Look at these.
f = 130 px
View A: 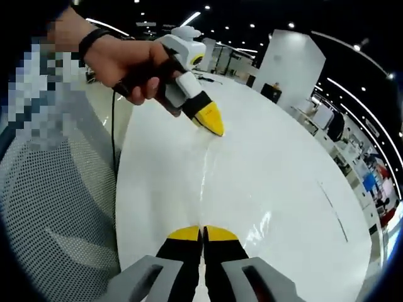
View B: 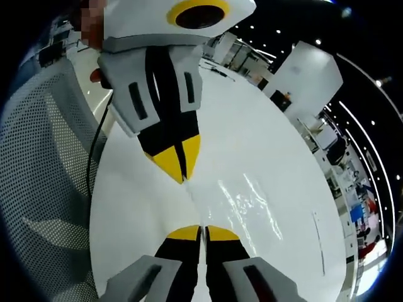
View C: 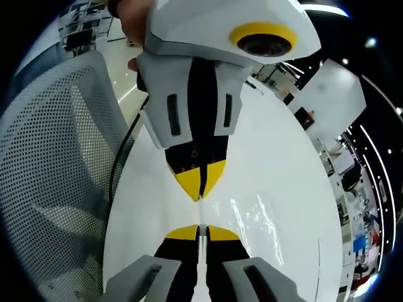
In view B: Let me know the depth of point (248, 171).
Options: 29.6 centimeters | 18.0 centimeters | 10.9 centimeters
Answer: 29.6 centimeters
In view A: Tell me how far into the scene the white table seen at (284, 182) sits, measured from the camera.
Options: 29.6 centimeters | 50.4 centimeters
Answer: 29.6 centimeters
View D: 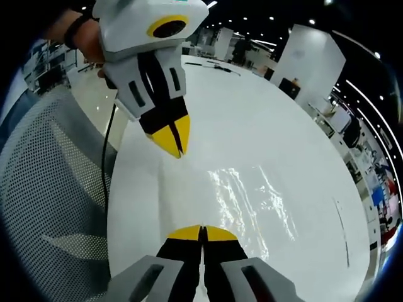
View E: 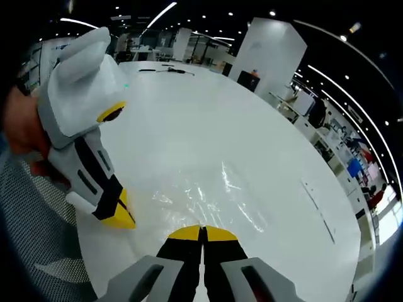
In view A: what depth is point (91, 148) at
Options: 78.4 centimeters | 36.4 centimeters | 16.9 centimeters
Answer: 16.9 centimeters
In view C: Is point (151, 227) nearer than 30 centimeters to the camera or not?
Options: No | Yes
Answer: Yes
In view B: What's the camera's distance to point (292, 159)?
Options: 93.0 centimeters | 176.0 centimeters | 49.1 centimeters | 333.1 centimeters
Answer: 49.1 centimeters
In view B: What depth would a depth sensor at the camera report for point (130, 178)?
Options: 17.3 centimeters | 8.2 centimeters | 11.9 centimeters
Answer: 17.3 centimeters
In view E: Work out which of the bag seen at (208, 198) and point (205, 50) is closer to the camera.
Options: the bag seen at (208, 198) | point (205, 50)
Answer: the bag seen at (208, 198)
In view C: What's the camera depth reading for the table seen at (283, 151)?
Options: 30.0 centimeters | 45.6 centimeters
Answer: 45.6 centimeters
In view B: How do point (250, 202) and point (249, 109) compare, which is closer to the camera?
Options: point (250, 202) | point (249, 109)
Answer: point (250, 202)
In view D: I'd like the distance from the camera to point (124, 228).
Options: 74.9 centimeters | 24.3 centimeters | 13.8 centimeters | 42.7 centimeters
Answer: 13.8 centimeters
